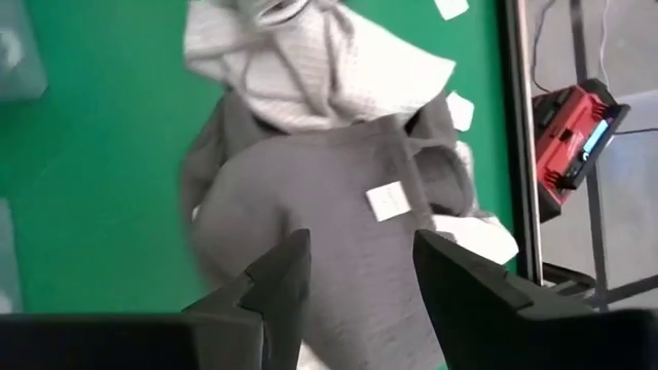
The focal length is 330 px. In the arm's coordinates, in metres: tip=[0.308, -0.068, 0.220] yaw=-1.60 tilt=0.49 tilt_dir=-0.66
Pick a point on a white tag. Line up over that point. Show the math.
White tag: at (389, 201)
Where the gripper would land: (305, 222)
Error right in the picture ≈ 0.077 m
Error up in the picture ≈ 0.011 m
Picture right, in the arm's axes = (cos(yaw), sin(yaw)) = (cos(-1.60), sin(-1.60)) = (-0.029, -1.000)
Picture up, in the arm's axes = (-sin(yaw), cos(yaw)) = (1.000, -0.029)
Move = error right * picture right + error up * picture up = 0.077 * (-0.029, -1.000) + 0.011 * (1.000, -0.029) = (0.009, -0.077) m
Target = tip + move = (0.308, -0.068) + (0.009, -0.077) = (0.317, -0.145) m
Distance to move = sqrt(0.009^2 + (-0.077)^2) = 0.078 m
Lined up to begin with (within 0.02 m)? 0.078 >= 0.02, so no
